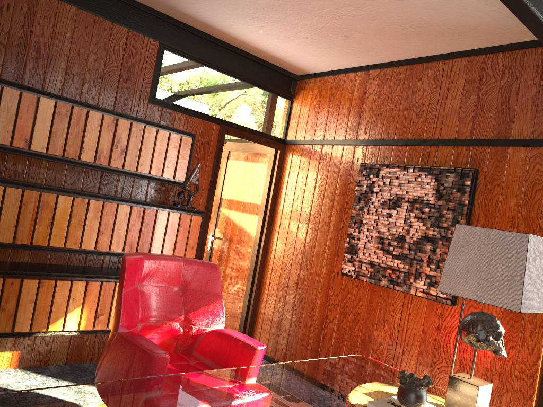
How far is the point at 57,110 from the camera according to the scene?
2.75 m

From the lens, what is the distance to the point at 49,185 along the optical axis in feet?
9.56

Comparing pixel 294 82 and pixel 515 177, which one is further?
pixel 294 82

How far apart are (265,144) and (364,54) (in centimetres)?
117

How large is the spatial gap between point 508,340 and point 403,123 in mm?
1606

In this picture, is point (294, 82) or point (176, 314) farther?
point (294, 82)

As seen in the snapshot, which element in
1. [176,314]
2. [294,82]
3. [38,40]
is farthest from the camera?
[294,82]

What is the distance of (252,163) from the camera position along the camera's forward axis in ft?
14.9

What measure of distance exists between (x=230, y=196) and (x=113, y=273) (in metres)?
1.72

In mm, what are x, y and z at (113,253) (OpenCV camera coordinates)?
(-1040, 329, 3090)

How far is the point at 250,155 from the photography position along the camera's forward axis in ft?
15.0

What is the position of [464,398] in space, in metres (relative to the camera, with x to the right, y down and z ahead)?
(0.74, 0.74, 1.80)

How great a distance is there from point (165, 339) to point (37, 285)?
35.4 inches

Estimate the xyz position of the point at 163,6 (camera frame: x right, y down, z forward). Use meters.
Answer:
(-0.76, -1.39, 3.31)

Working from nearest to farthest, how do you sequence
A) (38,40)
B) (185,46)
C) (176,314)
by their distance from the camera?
(176,314), (38,40), (185,46)

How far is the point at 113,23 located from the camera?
322 cm

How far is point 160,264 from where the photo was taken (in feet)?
8.07

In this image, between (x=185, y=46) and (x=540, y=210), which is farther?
(x=185, y=46)

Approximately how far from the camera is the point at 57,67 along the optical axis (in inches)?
119

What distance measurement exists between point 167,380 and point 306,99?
10.2ft

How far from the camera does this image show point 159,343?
2504 millimetres

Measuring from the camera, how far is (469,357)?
9.32 feet

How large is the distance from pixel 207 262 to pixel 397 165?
5.24ft
